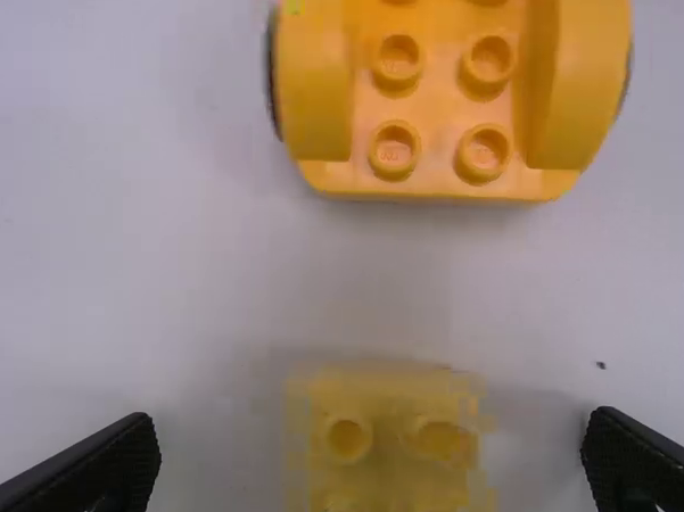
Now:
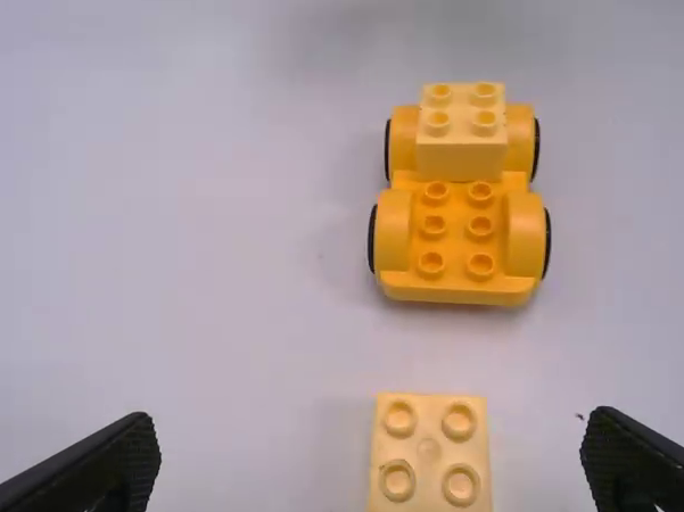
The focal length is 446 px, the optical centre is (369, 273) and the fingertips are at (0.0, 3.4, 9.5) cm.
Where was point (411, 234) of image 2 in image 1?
[353, 80]
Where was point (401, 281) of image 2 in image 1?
[337, 182]
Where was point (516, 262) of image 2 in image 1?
[549, 145]
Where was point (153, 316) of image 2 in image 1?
out of view
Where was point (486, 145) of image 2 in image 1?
out of view
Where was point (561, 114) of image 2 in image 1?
out of view
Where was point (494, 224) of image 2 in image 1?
[517, 56]
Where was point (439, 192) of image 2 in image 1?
out of view
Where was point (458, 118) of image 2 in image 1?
out of view
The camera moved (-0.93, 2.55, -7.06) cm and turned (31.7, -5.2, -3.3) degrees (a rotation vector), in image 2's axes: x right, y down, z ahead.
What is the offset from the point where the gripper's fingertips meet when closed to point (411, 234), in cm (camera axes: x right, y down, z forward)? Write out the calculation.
Same point in image 1: (353, 80)
Lens distortion: small
Without the rotation = (353, 80) rotated by (-31.7, 5.2, 3.3) degrees = (398, 339)
Disparity in y = 339 − 234 = 105 px
Pixels from centre = 339 − 273 = 66 px
Depth = (focal length × move down − pixels from centre × move ahead) / disparity = (446 × 2.55 − 66 × (-7.06)) / 105 = (1137.3 − (-465.96)) / 105 = 1603.26 / 105 = 15.3 cm
Right of the camera = (x − centre x) × depth / focal length = (411 − 369) × 15.3 / 446 = 1.4 cm
Down from the camera = (y − centre y) × depth / focal length = (234 − 273) × 15.3 / 446 = -1.3 cm
Offset = (right, down, depth) − fingertips = (1.4, -1.3, 15.3) − (0.0, 3.4, 9.5) = (1.4, -4.7, 5.8) cm
Between the fingers? no
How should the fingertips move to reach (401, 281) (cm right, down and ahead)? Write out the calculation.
Same point in image 1: (337, 182)
Lens distortion: small
Without the rotation = (337, 182) rotated by (-31.7, 5.2, 3.3) degrees = (376, 436)
Disparity in y = 436 − 281 = 155 px
Pixels from centre = 436 − 273 = 163 px
Depth = (focal length × move down − pixels from centre × move ahead) / disparity = (446 × 2.55 − 163 × (-7.06)) / 155 = (1137.3 − (-1150.78)) / 155 = 2288.08 / 155 = 14.8 cm
Right of the camera = (x − centre x) × depth / focal length = (401 − 369) × 14.8 / 446 = 1.1 cm
Down from the camera = (y − centre y) × depth / focal length = (281 − 273) × 14.8 / 446 = 0.3 cm
Offset = (right, down, depth) − fingertips = (1.1, 0.3, 14.8) − (0.0, 3.4, 9.5) = (1.1, -3.1, 5.3) cm
Between the fingers? no
